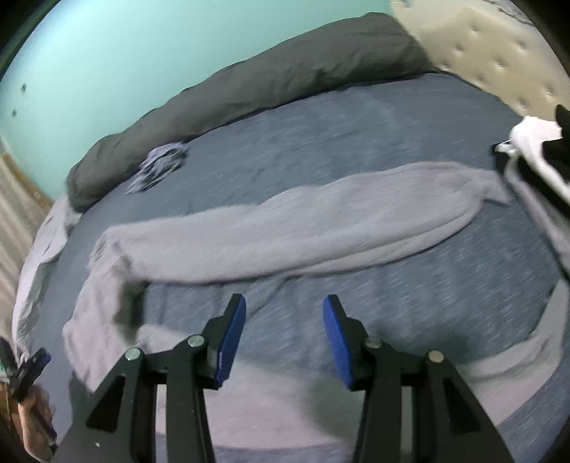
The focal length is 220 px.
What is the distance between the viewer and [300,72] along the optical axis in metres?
0.56

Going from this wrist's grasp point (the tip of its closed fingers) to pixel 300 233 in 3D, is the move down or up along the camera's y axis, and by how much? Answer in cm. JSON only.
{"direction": "up", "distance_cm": 5.4}

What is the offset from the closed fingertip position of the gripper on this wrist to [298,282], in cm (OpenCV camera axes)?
(1.5, 0.9, 14.2)

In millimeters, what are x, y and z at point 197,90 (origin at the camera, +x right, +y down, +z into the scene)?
(-340, -603, 652)

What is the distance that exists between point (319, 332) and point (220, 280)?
0.15m

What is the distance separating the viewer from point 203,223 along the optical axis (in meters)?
0.38

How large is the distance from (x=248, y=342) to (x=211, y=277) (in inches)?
4.03

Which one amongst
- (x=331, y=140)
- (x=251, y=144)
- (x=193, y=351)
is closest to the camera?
(x=193, y=351)

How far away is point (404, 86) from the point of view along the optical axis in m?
0.50

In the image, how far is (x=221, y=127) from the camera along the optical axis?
0.69 metres

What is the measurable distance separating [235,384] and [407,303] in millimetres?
211

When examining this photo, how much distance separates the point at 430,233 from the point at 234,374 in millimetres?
290

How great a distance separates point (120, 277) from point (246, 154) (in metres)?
0.42

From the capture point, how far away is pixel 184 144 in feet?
2.15

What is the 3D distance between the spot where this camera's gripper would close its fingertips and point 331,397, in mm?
131

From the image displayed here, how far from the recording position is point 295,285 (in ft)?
0.89

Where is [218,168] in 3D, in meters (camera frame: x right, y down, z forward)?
(-0.170, -0.199, 0.526)

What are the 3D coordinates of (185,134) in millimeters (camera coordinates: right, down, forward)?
(-364, -410, 674)

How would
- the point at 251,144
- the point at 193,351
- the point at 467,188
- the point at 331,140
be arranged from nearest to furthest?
the point at 193,351 < the point at 467,188 < the point at 331,140 < the point at 251,144

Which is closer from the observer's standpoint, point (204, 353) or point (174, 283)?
point (204, 353)

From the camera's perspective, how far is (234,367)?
0.23m

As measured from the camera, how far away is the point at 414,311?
0.668 feet

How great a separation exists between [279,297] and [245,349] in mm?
77

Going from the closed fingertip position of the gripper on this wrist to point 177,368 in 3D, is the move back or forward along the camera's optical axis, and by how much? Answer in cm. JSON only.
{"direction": "back", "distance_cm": 6.8}

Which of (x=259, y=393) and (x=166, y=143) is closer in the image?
(x=259, y=393)

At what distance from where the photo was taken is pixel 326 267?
25.5 centimetres

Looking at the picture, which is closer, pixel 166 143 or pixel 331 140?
pixel 331 140
